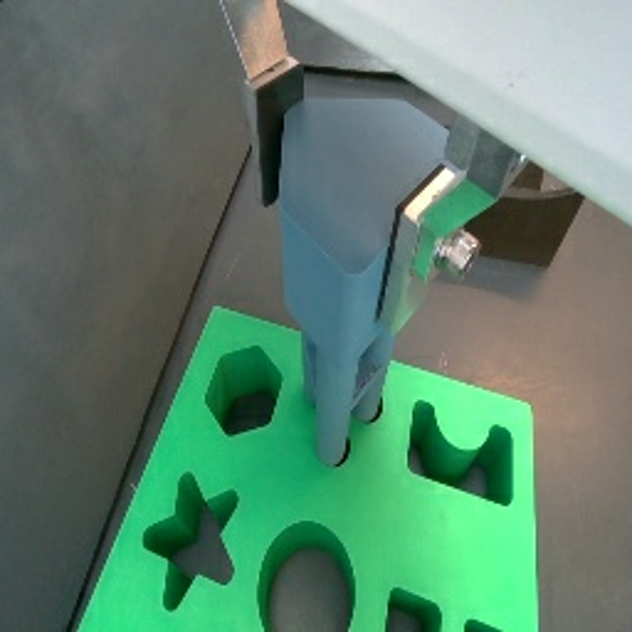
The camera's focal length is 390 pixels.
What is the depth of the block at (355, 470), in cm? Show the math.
True span ~ 23.6 cm
Edge pixels: (146, 470), (532, 470)
Apparent span = 532 - 146 = 386 px
Distance from the camera = focal length * true span / apparent span = 390 * 23.6 / 386 = 23.8 cm
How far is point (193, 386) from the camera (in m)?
0.27
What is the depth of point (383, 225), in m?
0.14
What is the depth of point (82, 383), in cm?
27.7
